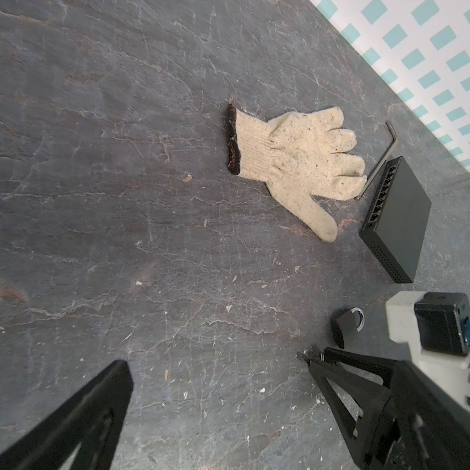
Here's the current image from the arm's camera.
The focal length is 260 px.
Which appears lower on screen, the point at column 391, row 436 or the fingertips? In the picture, the point at column 391, row 436 appears lower than the fingertips.
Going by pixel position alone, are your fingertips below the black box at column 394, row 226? Yes.
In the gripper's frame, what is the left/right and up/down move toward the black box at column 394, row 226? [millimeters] Go 190 mm right and 74 mm down.
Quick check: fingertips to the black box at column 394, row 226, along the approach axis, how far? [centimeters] Around 26.2 cm forward.
